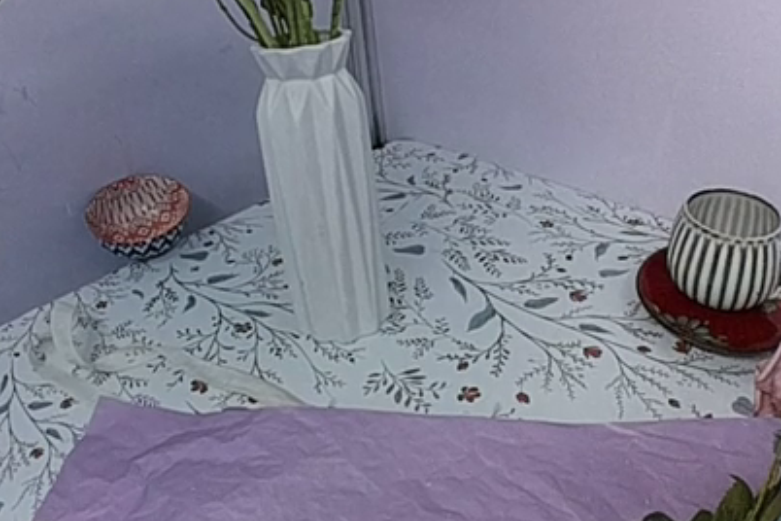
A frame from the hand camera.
Operator: To pan the camera from the white vase at (313, 105) toward the grey striped mug at (731, 249), which way should it not turn, right or left?
(a) left
(b) right
Robot: a
Operator: Which of the grey striped mug at (731, 249) or the white vase at (313, 105) has the larger y coordinate if y increases downward in the image?
(a) the grey striped mug
(b) the white vase
Robot: a
Operator: For a person standing opposite the camera and facing it, which side of the white vase at (313, 105) is the grey striped mug at (731, 249) on from their point of view, right or left?
(a) right
(b) left
Robot: b
